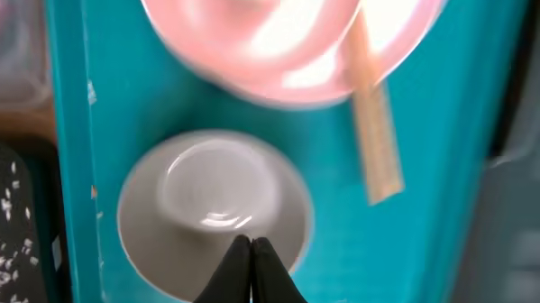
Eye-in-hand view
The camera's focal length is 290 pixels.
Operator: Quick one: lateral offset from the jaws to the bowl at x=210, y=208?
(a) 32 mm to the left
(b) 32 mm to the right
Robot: a
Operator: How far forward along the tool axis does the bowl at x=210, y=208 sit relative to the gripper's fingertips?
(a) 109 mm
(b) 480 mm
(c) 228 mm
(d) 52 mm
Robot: a
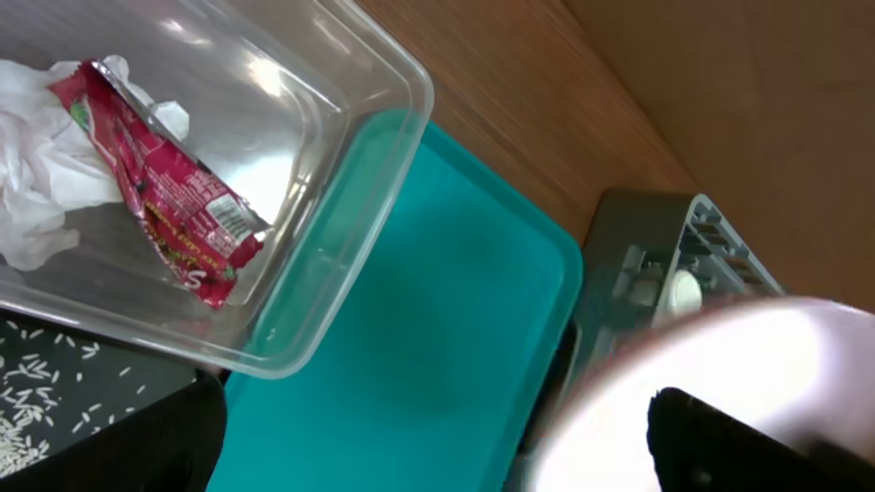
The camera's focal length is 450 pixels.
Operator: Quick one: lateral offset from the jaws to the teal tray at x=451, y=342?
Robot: 11 mm to the right
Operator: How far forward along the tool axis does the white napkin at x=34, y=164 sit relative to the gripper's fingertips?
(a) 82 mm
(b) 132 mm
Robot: b
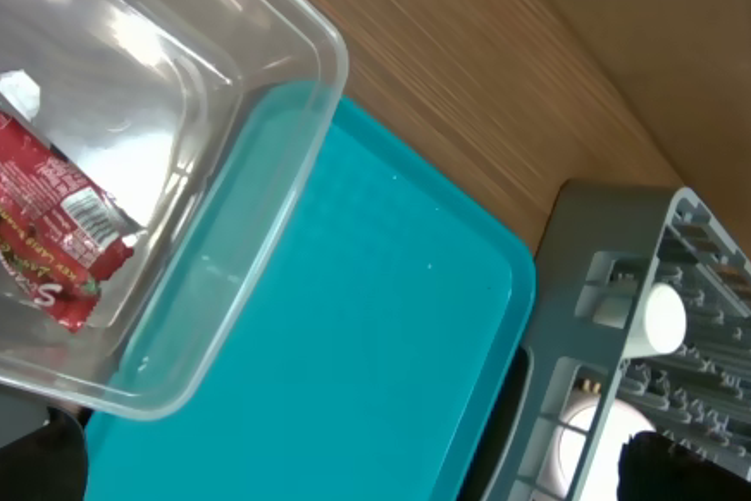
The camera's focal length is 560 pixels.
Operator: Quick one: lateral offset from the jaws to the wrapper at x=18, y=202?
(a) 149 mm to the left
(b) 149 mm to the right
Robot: a
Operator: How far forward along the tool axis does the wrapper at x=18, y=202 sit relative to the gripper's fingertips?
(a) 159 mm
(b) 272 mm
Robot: a
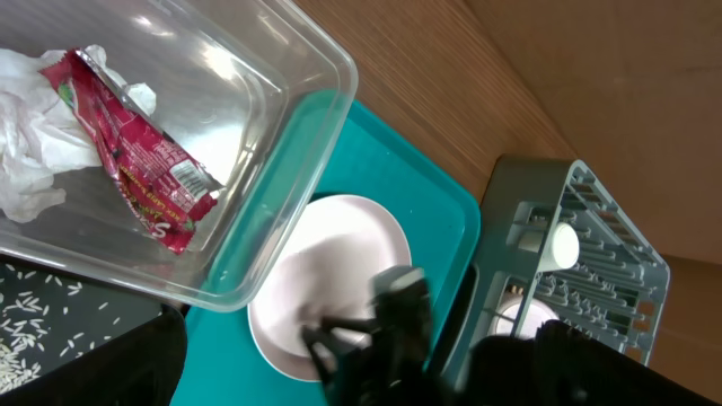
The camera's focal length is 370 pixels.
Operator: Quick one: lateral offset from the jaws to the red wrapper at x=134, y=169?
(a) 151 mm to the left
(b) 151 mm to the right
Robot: a
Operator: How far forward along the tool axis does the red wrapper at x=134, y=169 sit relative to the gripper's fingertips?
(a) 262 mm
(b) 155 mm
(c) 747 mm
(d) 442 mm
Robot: b
